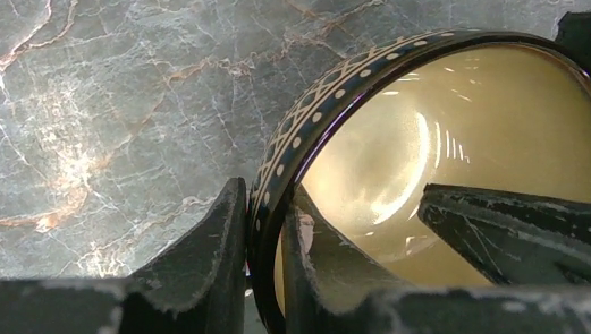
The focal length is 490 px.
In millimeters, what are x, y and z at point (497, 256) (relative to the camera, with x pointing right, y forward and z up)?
(44, 110, -19)

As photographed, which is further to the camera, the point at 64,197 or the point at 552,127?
the point at 64,197

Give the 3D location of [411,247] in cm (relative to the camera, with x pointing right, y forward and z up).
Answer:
(4.0, 17.8, -2.8)

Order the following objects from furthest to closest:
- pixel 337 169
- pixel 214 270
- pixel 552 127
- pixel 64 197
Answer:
1. pixel 64 197
2. pixel 337 169
3. pixel 552 127
4. pixel 214 270

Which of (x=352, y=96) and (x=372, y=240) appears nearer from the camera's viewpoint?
(x=352, y=96)

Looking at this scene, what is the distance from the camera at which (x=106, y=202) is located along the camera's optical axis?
0.657 feet

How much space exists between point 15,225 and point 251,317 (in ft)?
0.35

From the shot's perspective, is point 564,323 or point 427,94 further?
point 427,94

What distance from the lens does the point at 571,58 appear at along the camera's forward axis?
0.420 feet

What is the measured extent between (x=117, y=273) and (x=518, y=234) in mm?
164

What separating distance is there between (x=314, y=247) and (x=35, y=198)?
14.8 cm

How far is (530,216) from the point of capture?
0.313 ft

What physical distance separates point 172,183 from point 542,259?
0.15 meters

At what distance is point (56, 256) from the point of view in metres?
0.20

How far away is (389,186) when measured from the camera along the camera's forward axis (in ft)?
0.59

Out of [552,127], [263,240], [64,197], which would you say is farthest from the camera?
[64,197]

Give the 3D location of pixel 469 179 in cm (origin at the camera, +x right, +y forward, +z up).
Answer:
(6.0, 17.6, -0.4)

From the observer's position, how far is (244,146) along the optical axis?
0.21 m

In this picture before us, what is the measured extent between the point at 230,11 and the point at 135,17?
0.04 metres

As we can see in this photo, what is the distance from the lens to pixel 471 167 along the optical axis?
173mm

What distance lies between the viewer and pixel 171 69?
19.6 centimetres

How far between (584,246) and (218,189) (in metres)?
0.15

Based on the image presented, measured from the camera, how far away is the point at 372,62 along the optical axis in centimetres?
12.8
